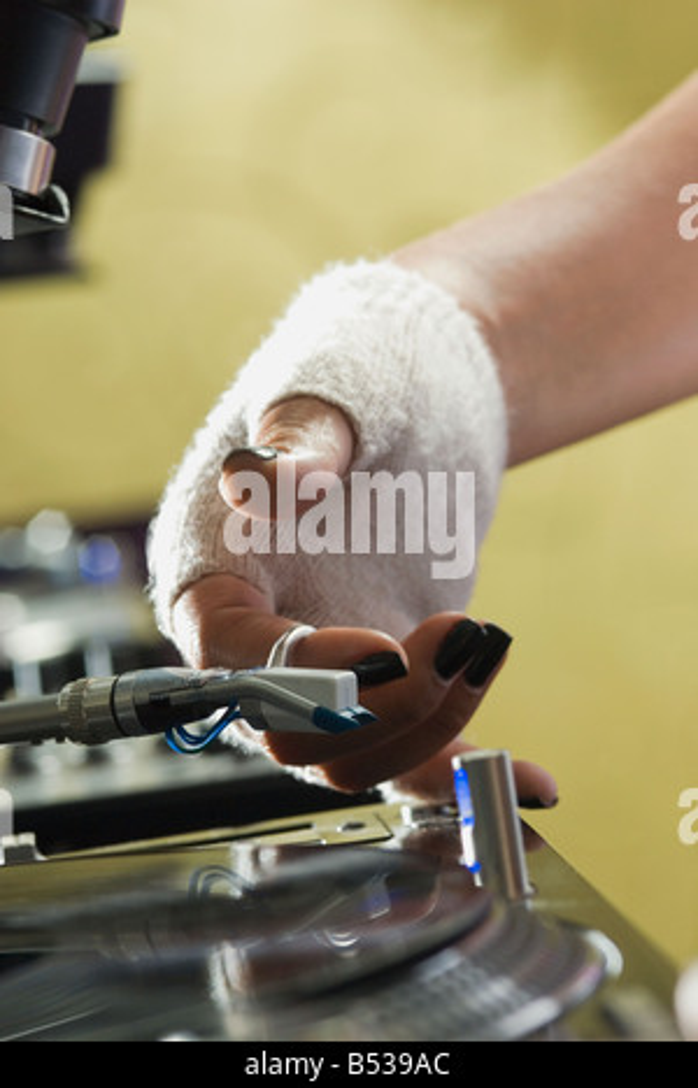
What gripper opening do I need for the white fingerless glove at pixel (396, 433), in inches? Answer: 3.1 in, roughly.
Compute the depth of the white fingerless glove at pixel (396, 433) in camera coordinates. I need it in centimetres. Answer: The camera is 58.4 cm from the white fingerless glove at pixel (396, 433).
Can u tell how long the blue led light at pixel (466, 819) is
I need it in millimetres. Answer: Roughly 22 mm.
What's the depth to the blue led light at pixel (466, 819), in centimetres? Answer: Maybe 45.8 cm.
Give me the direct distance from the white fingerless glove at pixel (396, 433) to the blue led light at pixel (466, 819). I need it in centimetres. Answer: Around 15.4 cm, point to point.
